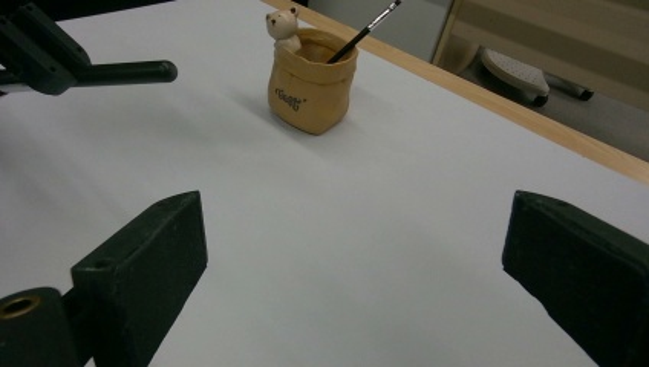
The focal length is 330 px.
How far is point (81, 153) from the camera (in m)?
0.28
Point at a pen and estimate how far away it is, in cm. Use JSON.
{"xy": [381, 17], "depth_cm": 30.3}
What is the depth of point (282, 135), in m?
0.33
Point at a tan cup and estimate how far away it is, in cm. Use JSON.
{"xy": [309, 84], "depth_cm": 29.7}
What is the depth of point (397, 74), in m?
0.45
